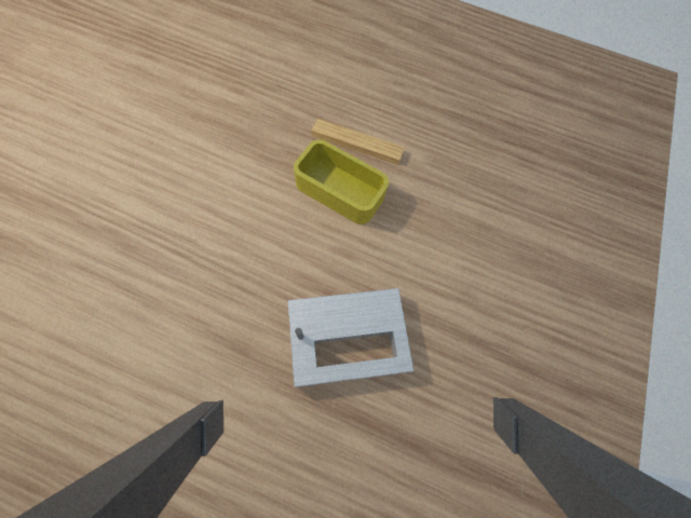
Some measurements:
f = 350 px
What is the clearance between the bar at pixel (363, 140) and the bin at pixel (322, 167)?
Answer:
2.2 cm
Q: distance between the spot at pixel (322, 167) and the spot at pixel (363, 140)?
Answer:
5.2 cm
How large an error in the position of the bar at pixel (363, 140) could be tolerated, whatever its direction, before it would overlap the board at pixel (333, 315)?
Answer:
13.7 cm
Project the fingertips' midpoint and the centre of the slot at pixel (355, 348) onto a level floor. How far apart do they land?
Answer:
4.1 cm
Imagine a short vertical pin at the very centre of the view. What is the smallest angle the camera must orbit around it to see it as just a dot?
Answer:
21°
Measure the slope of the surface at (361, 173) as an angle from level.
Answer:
89°
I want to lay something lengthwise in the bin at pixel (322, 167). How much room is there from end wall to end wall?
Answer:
7.6 cm
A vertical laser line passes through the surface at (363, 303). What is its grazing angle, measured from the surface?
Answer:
90°
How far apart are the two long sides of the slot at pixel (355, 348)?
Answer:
2.1 cm
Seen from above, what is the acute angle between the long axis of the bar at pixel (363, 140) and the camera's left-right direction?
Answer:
20°
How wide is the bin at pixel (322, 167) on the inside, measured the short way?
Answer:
3.7 cm
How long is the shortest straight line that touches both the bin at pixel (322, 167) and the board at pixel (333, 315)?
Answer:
7.0 cm
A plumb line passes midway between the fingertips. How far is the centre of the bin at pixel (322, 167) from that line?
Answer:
19.5 cm
